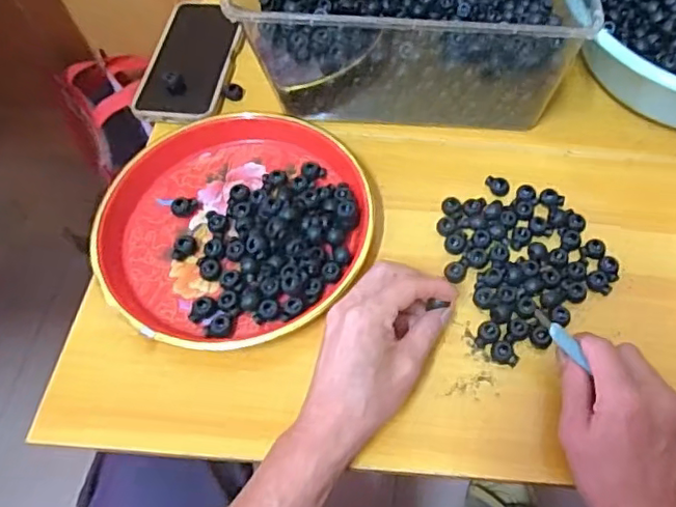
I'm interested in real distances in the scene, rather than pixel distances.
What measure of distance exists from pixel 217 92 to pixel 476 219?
0.280 meters

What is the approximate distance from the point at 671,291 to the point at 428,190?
0.225 meters

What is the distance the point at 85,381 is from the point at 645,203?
474 mm

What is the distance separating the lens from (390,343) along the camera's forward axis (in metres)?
0.407

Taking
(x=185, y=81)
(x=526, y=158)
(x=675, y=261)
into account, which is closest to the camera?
(x=675, y=261)

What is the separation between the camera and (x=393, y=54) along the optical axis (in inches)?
19.17

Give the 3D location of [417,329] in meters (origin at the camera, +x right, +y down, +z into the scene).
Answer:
(0.061, 0.054, 0.436)

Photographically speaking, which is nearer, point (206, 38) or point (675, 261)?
point (675, 261)

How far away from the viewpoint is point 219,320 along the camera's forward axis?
483 mm

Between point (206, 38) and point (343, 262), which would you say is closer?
point (343, 262)

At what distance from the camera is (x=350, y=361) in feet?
1.325

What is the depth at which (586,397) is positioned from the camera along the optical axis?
0.395m

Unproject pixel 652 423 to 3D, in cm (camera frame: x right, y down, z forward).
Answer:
(20.0, 10.7, 36.1)

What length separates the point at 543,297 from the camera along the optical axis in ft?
1.534

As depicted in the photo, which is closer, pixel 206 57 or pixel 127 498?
pixel 127 498

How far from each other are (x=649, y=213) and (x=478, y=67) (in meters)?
0.201

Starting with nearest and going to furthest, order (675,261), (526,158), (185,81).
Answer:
1. (675,261)
2. (526,158)
3. (185,81)

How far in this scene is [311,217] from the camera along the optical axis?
1.660ft

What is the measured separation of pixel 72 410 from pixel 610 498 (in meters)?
0.372

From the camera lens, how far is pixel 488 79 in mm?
495

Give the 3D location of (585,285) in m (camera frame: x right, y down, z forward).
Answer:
(0.206, 0.026, 0.471)

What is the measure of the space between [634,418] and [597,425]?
0.024m

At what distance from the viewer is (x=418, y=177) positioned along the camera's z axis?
21.08 inches
